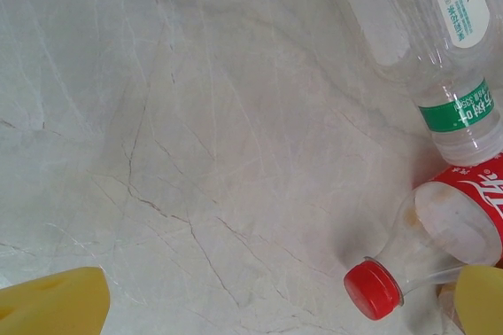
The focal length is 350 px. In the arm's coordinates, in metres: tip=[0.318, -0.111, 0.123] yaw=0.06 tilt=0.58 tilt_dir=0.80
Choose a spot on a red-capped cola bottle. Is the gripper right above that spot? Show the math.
Red-capped cola bottle: pixel (465, 219)
Spot straight below the gripper: (193, 206)
Error right in the image ≈ 0.141 m
Error up in the image ≈ -0.010 m
Image right, in the arm's axes = (cos(yaw), sin(yaw)) = (cos(0.06), sin(0.06)) = (0.998, 0.060)
Image up, in the arm's axes = (-sin(yaw), cos(yaw)) = (-0.060, 0.998)
Move = error right * image right + error up * image up = 0.141 * (0.998, 0.060) + (-0.010) * (-0.060, 0.998) = (0.141, -0.002) m
New position = tip + move = (0.318, -0.111) + (0.141, -0.002) = (0.459, -0.113) m
Distance to move = sqrt(0.141^2 + (-0.002)^2) = 0.141 m
Lined up (within 0.02 m)? 0.141 >= 0.02, so no
